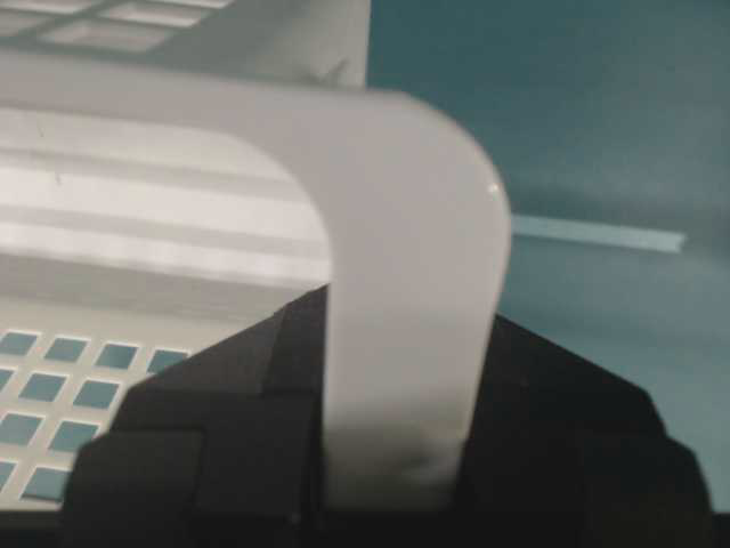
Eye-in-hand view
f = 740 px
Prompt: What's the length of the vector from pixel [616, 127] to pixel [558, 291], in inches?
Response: 4.4 inches

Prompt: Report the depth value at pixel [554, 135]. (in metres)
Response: 0.434 metres

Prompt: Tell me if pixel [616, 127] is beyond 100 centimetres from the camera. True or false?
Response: False

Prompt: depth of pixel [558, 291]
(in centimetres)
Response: 48.2 centimetres

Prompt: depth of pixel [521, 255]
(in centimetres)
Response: 47.2 centimetres

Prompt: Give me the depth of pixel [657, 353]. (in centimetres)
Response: 49.3 centimetres

